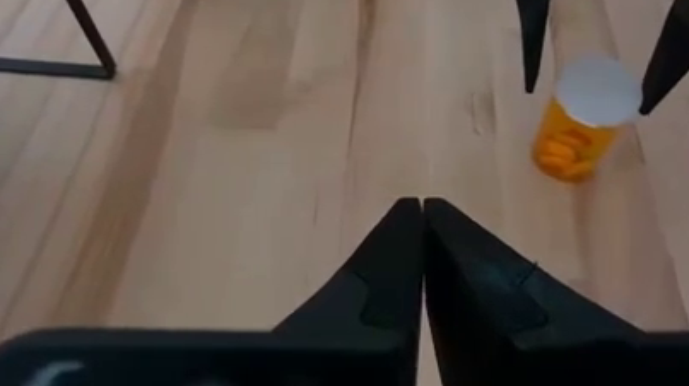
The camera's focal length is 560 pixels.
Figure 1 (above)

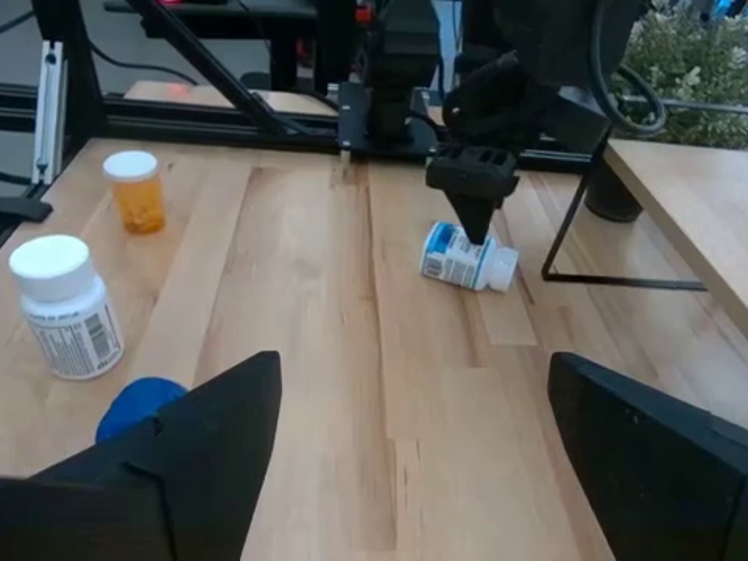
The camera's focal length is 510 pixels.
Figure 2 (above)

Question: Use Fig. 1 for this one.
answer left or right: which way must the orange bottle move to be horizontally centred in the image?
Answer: Left

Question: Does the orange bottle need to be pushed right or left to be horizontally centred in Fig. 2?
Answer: Right

